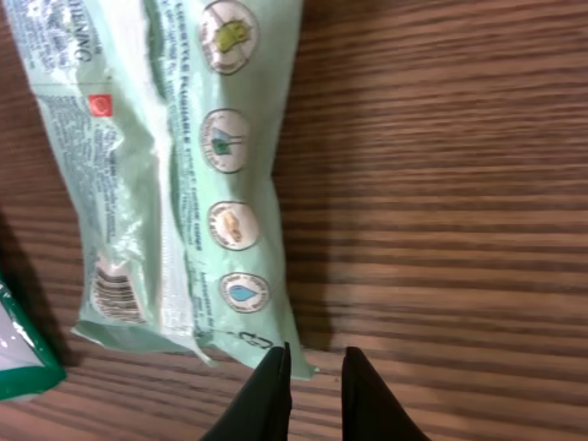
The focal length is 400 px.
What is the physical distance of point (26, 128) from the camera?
5.72 inches

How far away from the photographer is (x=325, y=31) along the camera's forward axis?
0.097 meters

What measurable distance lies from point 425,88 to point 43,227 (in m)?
0.149

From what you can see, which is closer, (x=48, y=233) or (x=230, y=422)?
(x=230, y=422)

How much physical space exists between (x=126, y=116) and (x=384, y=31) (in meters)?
0.063

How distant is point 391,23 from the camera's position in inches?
3.56

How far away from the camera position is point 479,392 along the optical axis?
112 mm

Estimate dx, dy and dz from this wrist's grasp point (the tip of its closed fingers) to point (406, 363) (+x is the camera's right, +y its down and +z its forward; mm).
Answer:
(29, 9, 24)

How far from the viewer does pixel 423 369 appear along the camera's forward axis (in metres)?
0.117

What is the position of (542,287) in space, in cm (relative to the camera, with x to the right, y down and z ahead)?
(6.3, 1.7, 9.6)

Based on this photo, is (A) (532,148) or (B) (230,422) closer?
(B) (230,422)

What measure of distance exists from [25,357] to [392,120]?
0.600ft

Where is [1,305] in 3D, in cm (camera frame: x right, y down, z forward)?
(-12.0, 3.5, 16.9)

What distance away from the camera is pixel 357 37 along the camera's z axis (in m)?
0.094

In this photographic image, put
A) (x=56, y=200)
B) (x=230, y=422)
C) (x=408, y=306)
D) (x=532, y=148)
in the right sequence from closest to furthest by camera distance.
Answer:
(x=230, y=422)
(x=532, y=148)
(x=408, y=306)
(x=56, y=200)

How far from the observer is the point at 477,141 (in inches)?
3.61

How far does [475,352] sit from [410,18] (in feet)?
0.292

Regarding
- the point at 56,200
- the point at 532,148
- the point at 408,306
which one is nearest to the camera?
the point at 532,148

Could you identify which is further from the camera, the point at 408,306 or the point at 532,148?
the point at 408,306

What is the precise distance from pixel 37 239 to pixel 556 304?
182 millimetres

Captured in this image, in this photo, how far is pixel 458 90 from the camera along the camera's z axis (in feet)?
0.294

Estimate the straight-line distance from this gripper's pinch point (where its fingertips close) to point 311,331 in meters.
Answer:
0.033

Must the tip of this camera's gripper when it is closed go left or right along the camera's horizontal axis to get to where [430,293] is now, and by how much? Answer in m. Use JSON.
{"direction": "right", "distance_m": 0.033}

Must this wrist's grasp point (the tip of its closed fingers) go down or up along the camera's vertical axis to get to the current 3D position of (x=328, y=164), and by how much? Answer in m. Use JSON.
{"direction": "up", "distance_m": 0.050}

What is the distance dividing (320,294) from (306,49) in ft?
0.228

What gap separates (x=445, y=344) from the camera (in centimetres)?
11.2

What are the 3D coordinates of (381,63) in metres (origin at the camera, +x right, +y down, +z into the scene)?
(0.021, -0.038, 0.094)
